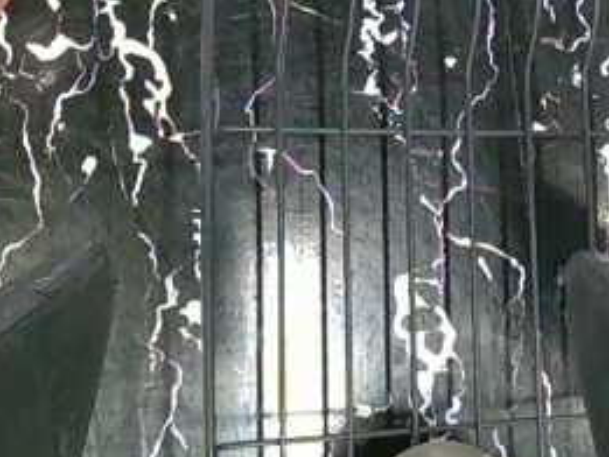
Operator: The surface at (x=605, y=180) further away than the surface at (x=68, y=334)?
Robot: Yep
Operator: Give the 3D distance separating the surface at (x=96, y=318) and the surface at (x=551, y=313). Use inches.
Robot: Roughly 11.1 in.
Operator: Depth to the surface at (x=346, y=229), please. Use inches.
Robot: The camera is 14.7 in from the surface at (x=346, y=229).
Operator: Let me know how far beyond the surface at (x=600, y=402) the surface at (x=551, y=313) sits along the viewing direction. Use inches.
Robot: The surface at (x=551, y=313) sits 10.1 in further back.
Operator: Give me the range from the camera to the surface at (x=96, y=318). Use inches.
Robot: About 5.7 in.
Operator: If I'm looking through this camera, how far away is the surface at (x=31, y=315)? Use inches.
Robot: It's about 4.5 in away.
